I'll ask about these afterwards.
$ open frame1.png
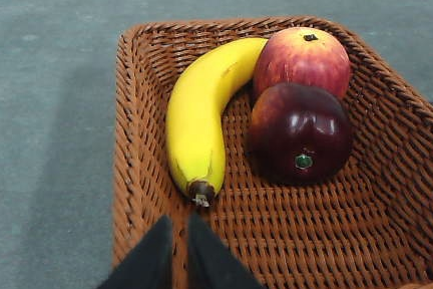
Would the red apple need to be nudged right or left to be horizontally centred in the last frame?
left

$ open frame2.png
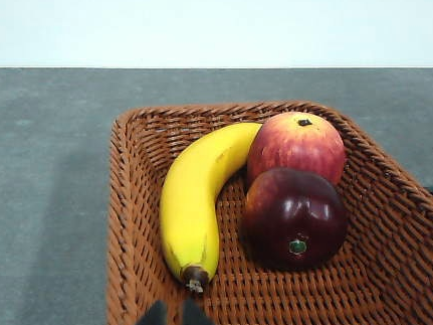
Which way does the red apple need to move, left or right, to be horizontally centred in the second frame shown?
left

